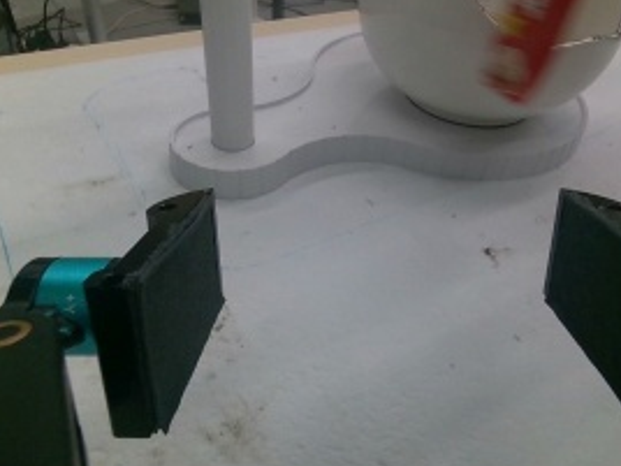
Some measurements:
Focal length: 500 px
Q: How do the spot at (221, 110) and the spot at (96, 84) compare, which is closer to the camera? Reply in plain English.
A: Looks like the spot at (221, 110).
Q: Give the depth of the spot at (397, 263) relative to the camera. Reply in plain English.
A: Looks like 20.8cm.
Q: The spot at (573, 286) from the spot at (221, 110), distance? Reply in plain English.
A: About 17.1cm, straight-line.
Q: Length of the straight line joining the spot at (239, 84) and the spot at (320, 293)? Reply in plain English.
A: Just about 9.8cm.
Q: Which one is less deep in the scene, the spot at (573, 286) or the spot at (320, 293)? Reply in plain English.
A: The closer one is the spot at (573, 286).
